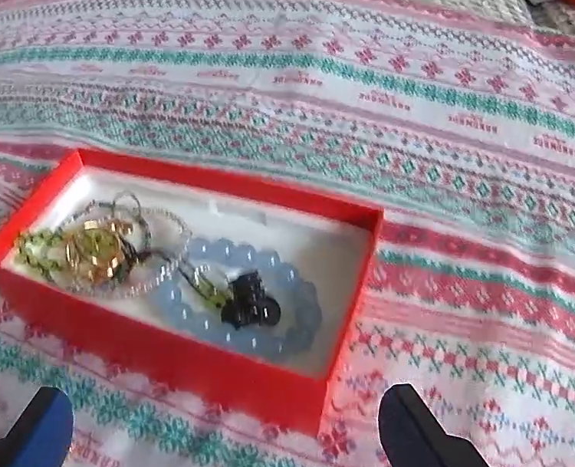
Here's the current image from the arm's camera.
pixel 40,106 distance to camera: 33.9 cm.
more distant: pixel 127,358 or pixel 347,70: Pixel 347,70.
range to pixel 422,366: 21.4 cm.
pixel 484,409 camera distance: 19.3 cm.
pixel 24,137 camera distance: 32.8 cm.
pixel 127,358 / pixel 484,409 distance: 16.8 cm.
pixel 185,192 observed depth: 24.1 cm.
